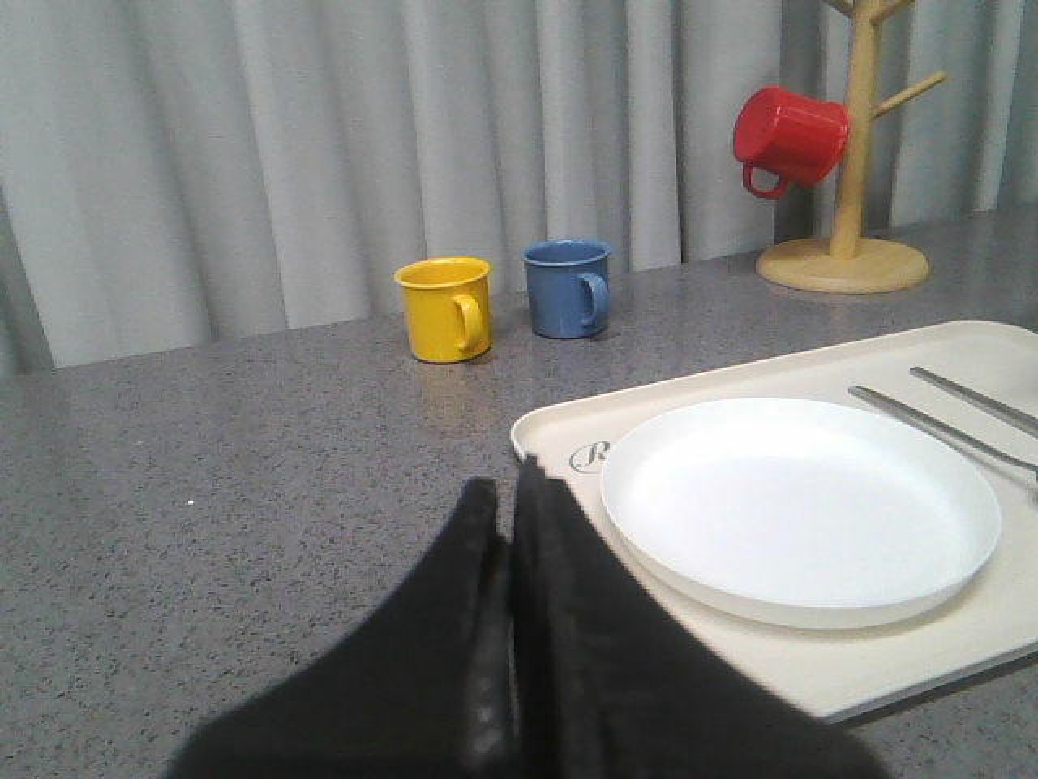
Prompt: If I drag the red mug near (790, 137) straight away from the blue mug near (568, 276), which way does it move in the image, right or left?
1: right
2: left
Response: 1

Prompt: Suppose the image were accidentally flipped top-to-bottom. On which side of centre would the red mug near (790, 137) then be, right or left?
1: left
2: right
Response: 2

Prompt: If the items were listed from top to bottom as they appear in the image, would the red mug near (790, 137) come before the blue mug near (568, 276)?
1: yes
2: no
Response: 1

